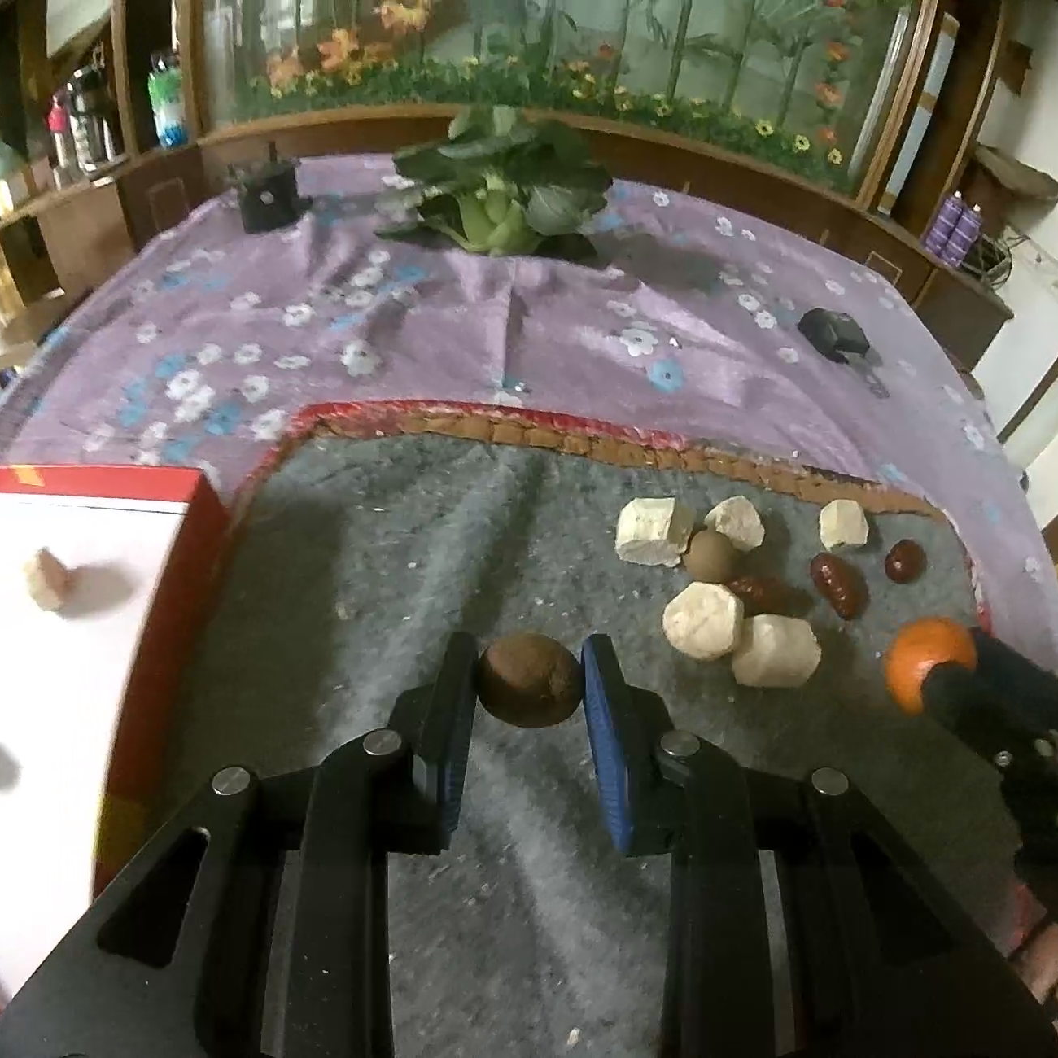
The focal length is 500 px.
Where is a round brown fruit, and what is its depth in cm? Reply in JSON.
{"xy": [530, 686], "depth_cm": 10.8}
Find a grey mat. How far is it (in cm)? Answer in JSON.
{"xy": [387, 570], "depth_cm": 18.1}
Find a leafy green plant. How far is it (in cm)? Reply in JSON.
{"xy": [505, 195], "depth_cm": 28.8}
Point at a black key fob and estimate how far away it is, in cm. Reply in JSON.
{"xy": [835, 332], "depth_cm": 31.2}
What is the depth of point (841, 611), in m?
0.19
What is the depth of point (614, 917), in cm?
12.1
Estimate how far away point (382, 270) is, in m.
0.31
